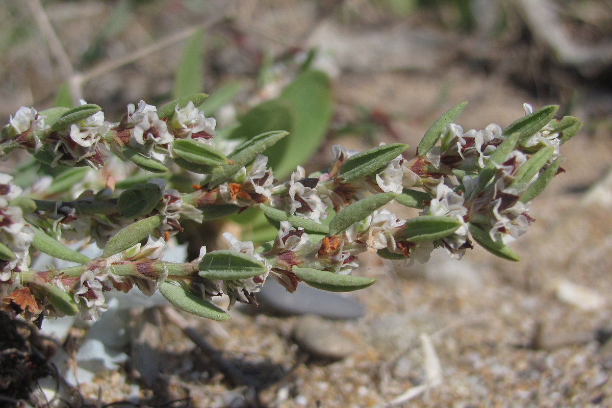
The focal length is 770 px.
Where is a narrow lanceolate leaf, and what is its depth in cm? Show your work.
Pixel: (331, 280)
Edge pixels: (291, 271), (373, 282)
Size in pixels = √((373 - 291)² + (282 - 271)²) = 83 px
True size ≈ 1.3 cm
Distance from the camera = focal length · true size / size in pixels = 770 · 1.3 / 83 = 12.1 cm
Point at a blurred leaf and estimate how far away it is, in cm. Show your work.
Pixel: (303, 120)
Edge pixels: (285, 175), (321, 72)
Size in pixels = √((321 - 285)² + (175 - 72)²) = 109 px
True size ≈ 2.9 cm
Distance from the camera = focal length · true size / size in pixels = 770 · 2.9 / 109 = 20.5 cm
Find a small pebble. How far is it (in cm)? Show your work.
Pixel: (322, 338)
Edge pixels: (296, 325), (351, 353)
Size in pixels = √((351 - 296)² + (353 - 325)²) = 62 px
True size ≈ 1.4 cm
Distance from the camera = focal length · true size / size in pixels = 770 · 1.4 / 62 = 17.4 cm
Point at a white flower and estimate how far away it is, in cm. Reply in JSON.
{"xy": [305, 199], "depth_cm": 13.4}
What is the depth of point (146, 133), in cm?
12.7
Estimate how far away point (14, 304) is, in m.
0.125
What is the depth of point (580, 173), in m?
0.278
